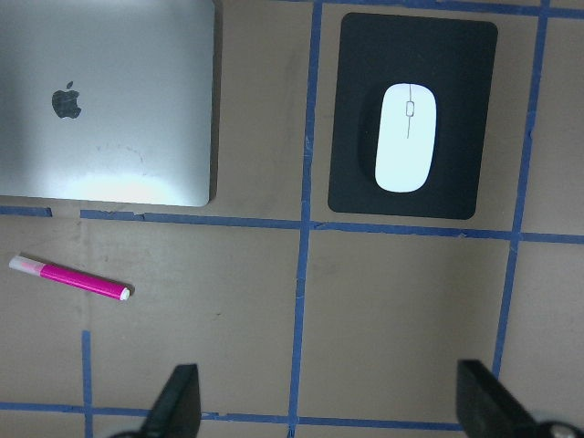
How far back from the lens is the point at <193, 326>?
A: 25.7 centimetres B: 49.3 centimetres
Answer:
B: 49.3 centimetres
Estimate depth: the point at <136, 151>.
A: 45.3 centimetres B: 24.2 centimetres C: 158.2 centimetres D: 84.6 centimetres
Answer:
A: 45.3 centimetres
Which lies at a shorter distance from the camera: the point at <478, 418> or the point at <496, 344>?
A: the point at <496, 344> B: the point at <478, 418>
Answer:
B: the point at <478, 418>
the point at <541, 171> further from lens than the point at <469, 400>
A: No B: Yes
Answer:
B: Yes
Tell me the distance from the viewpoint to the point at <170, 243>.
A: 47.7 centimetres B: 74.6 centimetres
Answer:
A: 47.7 centimetres
